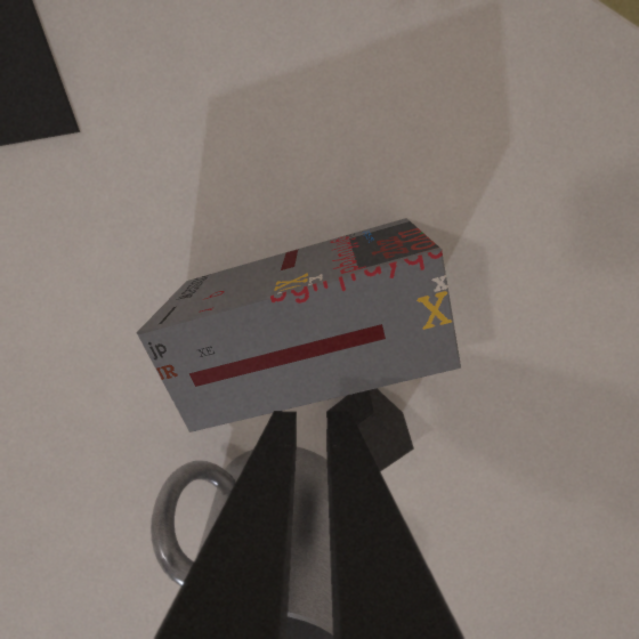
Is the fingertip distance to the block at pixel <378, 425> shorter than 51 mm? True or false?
False
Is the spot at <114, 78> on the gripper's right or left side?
left
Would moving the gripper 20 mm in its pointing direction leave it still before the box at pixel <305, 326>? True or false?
True
